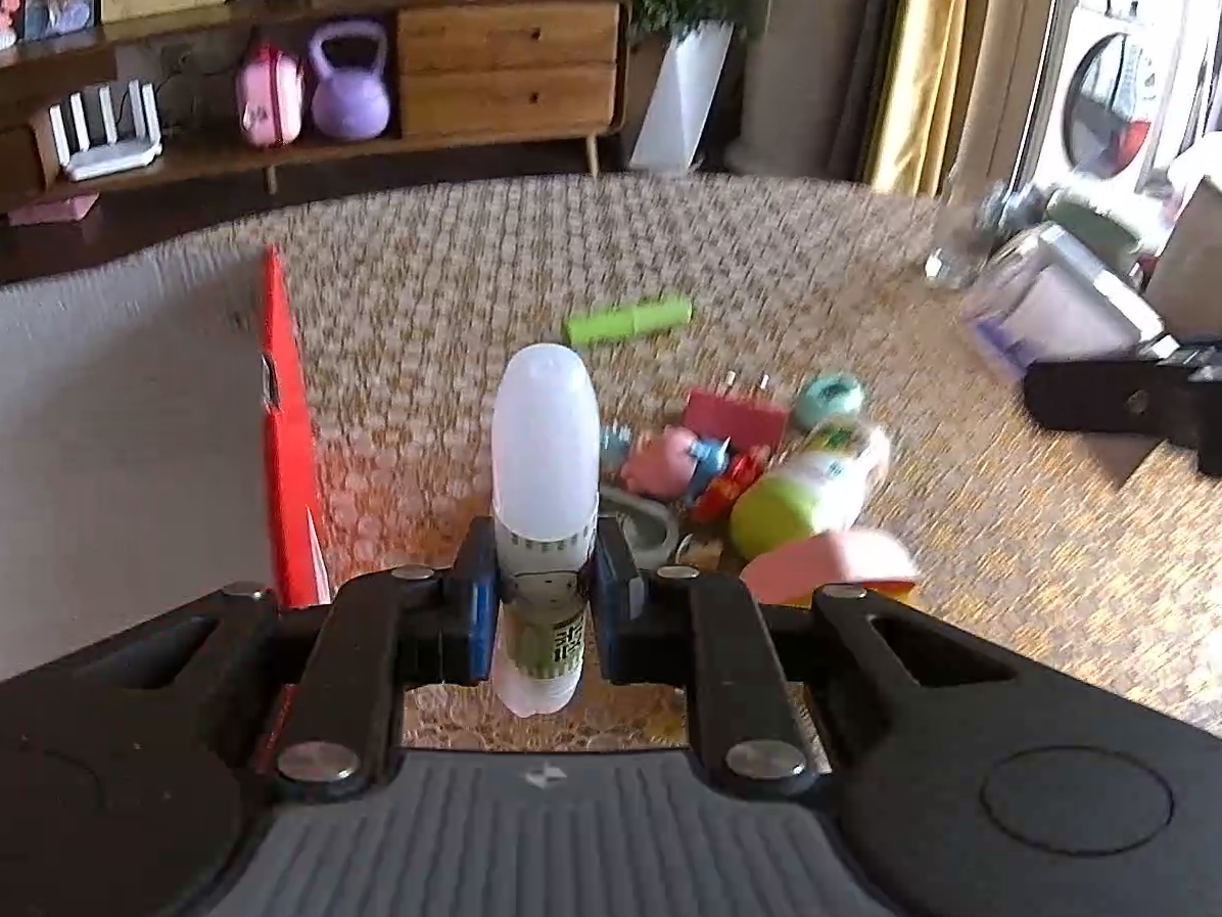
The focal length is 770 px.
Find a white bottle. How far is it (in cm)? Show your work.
Pixel: (548, 426)
Opposite edges: (495, 530), (594, 530)
Size in the image = 594 - 495 = 99 px
True size ≈ 1.6 cm
Distance = focal length × true size / size in the image = 770 × 1.6 / 99 = 12.4 cm
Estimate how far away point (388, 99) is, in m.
1.602
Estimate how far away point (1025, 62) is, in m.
1.453
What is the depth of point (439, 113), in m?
1.621
